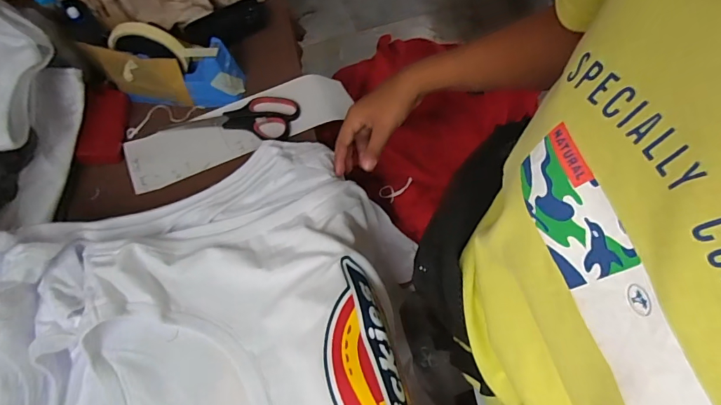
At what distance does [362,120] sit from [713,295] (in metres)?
0.381

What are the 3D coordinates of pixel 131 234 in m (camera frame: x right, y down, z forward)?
(-0.246, 0.034, 0.449)

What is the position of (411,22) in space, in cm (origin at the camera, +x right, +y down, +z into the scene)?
(19.8, -70.2, 163.5)

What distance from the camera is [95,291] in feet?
1.299

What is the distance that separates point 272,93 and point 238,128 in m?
0.068

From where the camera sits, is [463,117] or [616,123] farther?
[463,117]

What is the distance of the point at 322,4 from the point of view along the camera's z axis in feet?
5.502

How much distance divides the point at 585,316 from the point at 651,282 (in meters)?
0.040

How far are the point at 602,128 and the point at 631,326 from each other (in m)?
0.091

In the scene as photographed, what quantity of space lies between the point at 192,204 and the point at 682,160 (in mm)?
436

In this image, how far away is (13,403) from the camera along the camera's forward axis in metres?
0.381

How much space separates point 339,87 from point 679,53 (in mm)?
458

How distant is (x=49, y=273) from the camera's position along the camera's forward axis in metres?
0.400

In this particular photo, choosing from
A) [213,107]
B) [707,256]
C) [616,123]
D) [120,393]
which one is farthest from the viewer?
[213,107]

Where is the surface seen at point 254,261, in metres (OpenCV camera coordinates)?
(-0.112, 0.062, 0.445)

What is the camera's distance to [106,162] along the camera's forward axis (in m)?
0.524

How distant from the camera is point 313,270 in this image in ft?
1.439

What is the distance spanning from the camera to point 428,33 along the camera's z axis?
164.0 centimetres

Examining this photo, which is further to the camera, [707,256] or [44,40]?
[44,40]

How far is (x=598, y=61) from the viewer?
199mm

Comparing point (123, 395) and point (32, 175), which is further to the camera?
point (32, 175)

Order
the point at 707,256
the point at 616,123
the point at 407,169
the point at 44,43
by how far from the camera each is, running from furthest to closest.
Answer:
the point at 407,169, the point at 44,43, the point at 616,123, the point at 707,256

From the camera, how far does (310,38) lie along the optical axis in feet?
5.193
